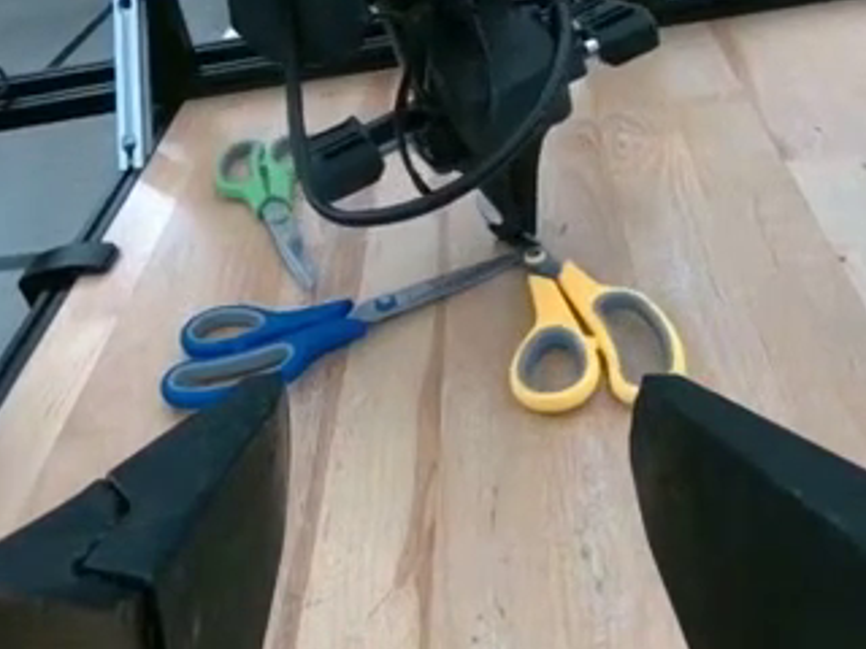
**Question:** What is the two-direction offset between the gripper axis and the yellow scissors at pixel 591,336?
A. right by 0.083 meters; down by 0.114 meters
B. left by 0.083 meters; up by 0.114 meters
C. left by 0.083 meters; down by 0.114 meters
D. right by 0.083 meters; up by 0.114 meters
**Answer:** A.

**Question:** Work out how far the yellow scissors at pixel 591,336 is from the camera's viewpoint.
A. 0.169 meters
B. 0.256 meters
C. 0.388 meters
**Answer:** C.

